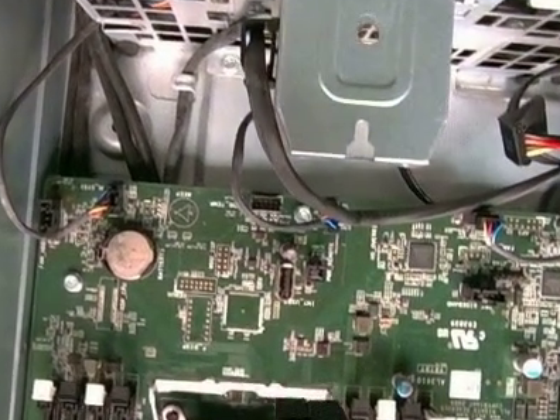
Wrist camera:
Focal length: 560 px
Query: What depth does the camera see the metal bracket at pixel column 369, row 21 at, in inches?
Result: 6.1 inches
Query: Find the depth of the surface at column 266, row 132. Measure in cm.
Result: 16.5 centimetres
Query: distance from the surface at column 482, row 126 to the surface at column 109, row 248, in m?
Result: 0.173 metres
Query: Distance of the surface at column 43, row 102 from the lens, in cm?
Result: 22.8 centimetres
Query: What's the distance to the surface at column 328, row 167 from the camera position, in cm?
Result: 25.2 centimetres
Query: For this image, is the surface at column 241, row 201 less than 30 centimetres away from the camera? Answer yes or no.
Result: yes
